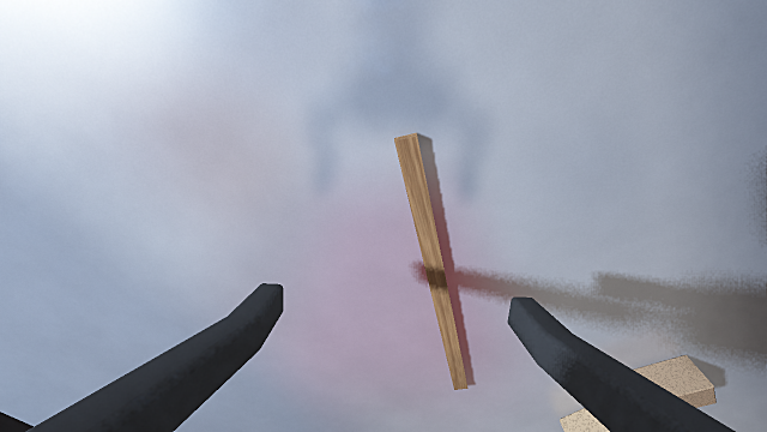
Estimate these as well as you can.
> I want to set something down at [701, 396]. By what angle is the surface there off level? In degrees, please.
1
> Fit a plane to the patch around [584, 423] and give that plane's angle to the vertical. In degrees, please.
0
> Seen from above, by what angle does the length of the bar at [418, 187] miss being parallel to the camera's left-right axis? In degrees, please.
76
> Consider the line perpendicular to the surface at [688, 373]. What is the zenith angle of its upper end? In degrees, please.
90
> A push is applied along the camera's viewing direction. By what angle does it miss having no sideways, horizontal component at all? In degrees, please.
31
